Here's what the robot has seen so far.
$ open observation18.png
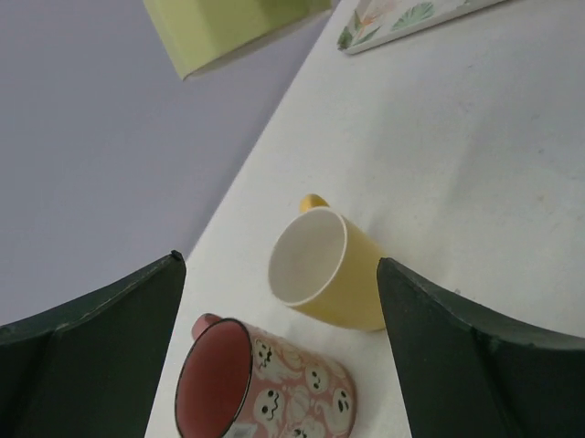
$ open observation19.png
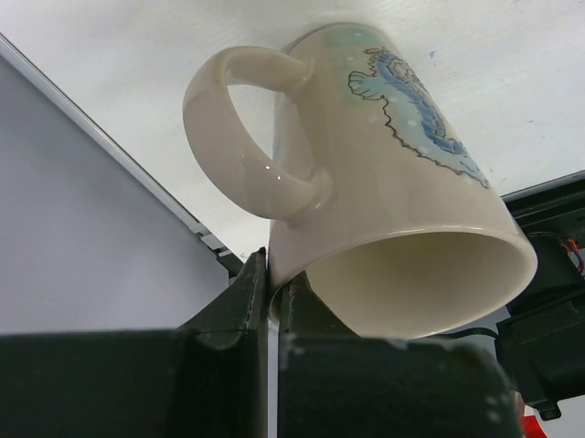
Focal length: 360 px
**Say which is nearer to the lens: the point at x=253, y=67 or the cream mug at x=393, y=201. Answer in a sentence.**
That's the cream mug at x=393, y=201.

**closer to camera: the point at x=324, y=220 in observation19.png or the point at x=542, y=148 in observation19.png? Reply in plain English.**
The point at x=324, y=220 in observation19.png, by the look of it.

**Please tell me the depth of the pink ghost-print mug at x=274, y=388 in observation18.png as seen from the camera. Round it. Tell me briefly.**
9 inches from the camera.

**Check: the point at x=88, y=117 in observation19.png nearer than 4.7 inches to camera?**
Nope

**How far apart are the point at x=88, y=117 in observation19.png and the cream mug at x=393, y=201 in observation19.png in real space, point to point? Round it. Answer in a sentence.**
I'd say 8 inches.

